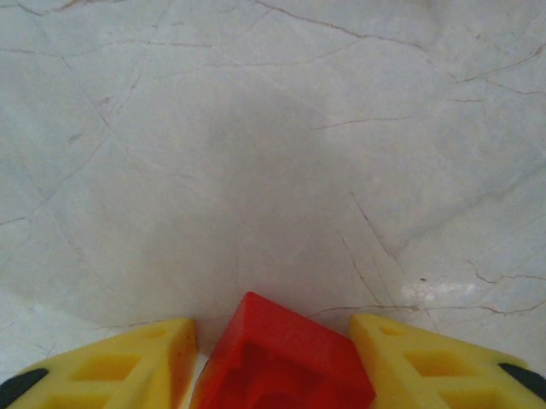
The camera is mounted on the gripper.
**Depth to the surface at column 360, row 194, please. Round it. Tell me briefly.**
Estimated at 0.09 m.

**closer one? the surface at column 283, row 352 / the surface at column 199, row 318
Tell me briefly.**
The nearer one is the surface at column 283, row 352.

**Check whether the distance from the camera to the surface at column 190, row 284 is below 0.045 m. True or false?**
False.

**what is distance between the surface at column 41, row 287 and the surface at column 360, row 194
Round it. Tell me briefly.**
Best guess: 0.09 m.

**the depth at the surface at column 494, row 247? Round it. Tell me briefly.**
It's 0.09 m away.

**Depth to the surface at column 161, row 121, please. Round it. Tell me briefly.**
It's 0.08 m away.

